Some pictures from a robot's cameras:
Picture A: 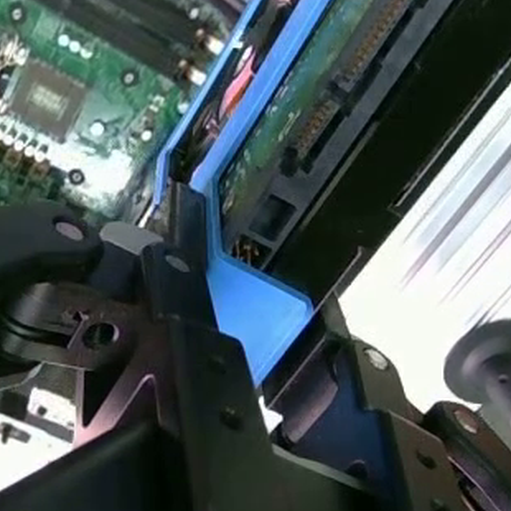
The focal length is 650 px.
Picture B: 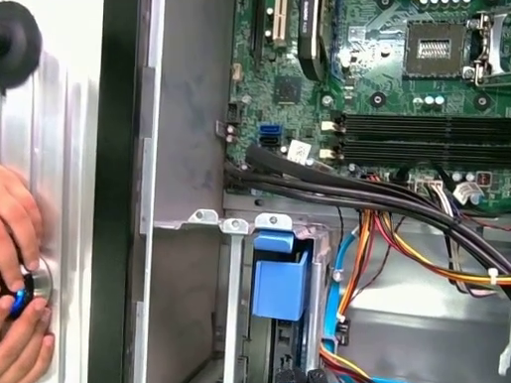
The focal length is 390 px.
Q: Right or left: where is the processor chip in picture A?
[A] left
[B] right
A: A
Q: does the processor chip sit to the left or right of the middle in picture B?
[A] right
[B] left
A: A
